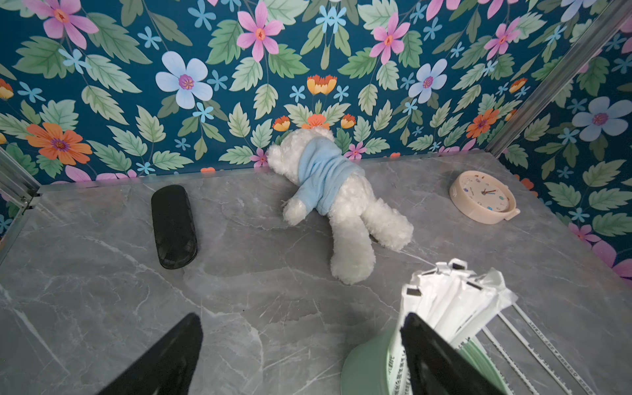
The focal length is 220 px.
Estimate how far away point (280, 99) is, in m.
0.435
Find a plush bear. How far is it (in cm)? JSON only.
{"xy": [334, 187], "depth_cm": 38.5}
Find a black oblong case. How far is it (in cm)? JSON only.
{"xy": [172, 216], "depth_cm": 38.8}
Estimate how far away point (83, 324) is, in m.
0.309
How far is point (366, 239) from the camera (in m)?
0.369
